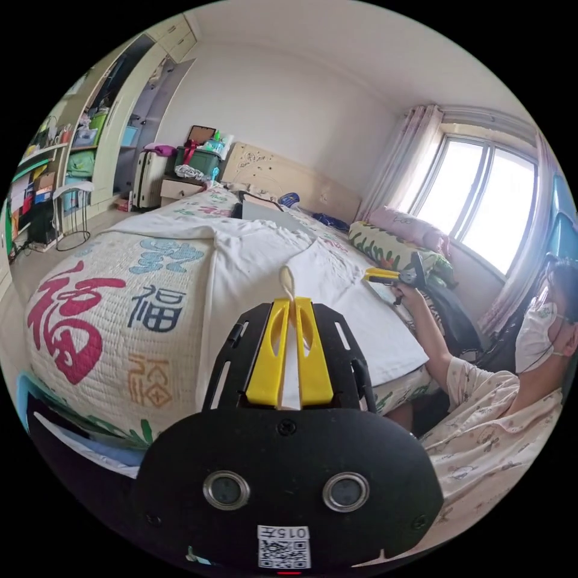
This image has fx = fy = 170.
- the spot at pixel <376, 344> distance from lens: 32.2 cm
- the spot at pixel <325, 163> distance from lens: 206.7 cm
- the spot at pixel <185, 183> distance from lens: 136.6 cm
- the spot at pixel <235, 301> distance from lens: 27.4 cm
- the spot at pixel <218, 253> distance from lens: 38.2 cm
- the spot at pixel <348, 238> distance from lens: 166.7 cm
